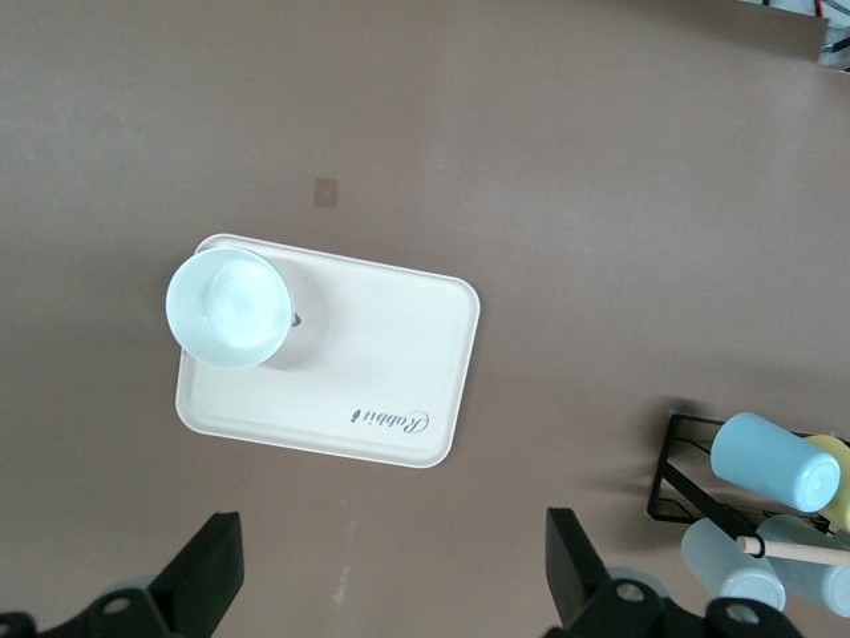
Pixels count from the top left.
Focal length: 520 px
Across and up/down, how far is the white bowl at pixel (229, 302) from where the TCP is pointing?
left: 19.8 cm, then up: 5.3 cm
